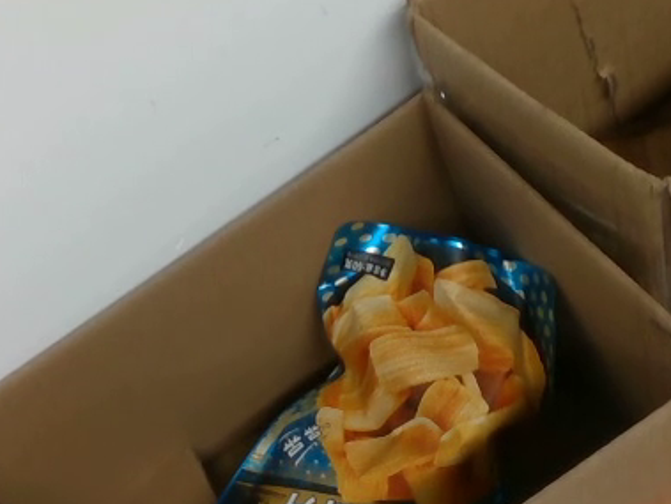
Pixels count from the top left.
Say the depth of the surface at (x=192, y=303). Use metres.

0.540 metres

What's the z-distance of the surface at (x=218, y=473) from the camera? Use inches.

23.9 inches

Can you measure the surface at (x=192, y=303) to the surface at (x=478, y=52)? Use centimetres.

19.4 centimetres

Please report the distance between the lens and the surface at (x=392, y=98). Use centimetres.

56.7 centimetres

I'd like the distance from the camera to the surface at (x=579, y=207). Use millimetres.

472 millimetres

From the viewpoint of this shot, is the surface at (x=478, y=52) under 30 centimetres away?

nope

